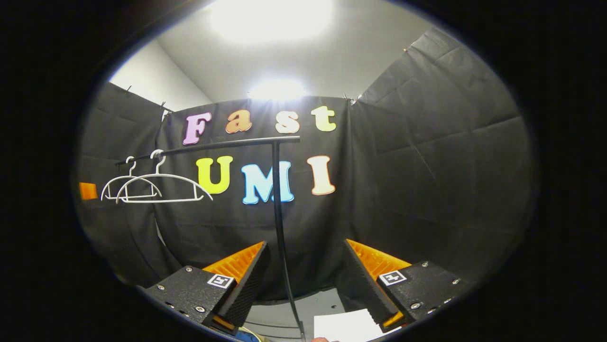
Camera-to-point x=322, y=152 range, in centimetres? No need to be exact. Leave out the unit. 107
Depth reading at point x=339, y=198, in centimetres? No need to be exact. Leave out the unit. 102
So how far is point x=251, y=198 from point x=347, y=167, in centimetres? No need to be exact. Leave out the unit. 72
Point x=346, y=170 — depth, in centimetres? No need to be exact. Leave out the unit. 106
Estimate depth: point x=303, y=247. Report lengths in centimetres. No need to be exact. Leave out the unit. 93
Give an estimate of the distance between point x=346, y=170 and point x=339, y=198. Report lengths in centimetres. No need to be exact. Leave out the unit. 24
